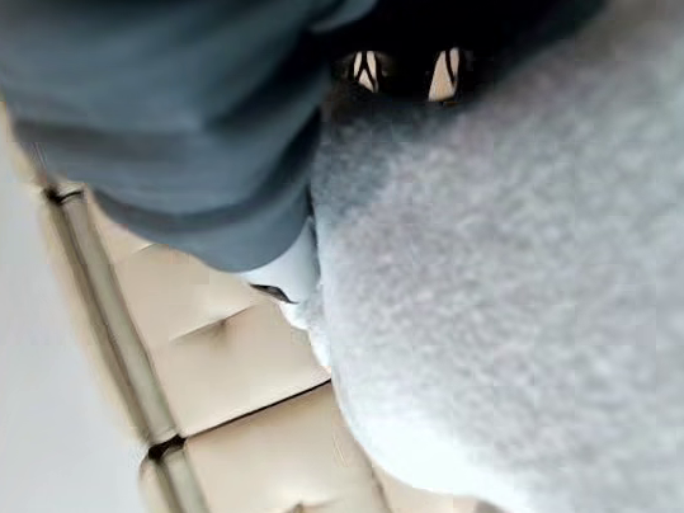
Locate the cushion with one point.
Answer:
(534,257)

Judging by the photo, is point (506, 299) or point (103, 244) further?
point (103, 244)

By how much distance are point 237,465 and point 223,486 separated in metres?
0.051

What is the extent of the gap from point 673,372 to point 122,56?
11.6 cm

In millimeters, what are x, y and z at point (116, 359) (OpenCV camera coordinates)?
(-461, 212, 787)

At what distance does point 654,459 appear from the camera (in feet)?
0.263

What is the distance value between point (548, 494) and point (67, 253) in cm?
93.7

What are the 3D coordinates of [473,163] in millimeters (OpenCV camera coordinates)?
(25, -17, 78)

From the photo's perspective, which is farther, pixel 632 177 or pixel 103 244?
pixel 103 244

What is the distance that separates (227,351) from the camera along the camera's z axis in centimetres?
79.9

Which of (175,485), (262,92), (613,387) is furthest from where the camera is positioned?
(175,485)

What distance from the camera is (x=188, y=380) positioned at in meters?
0.792

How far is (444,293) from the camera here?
0.324ft

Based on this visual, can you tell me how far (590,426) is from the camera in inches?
3.48

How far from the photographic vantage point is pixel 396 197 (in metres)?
0.090

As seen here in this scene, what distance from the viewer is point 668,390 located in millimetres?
83

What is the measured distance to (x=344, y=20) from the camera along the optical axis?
0.223 ft

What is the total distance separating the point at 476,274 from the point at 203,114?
6.8 cm
